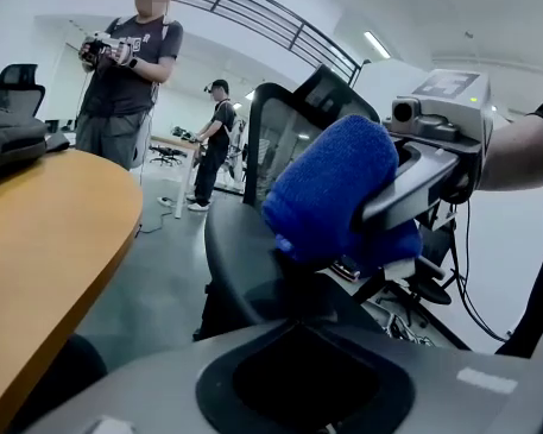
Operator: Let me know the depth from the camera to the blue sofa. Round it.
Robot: Blue sofa not found.
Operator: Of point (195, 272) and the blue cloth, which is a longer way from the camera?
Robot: Point (195, 272).
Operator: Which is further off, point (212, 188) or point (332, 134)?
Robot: Point (212, 188).
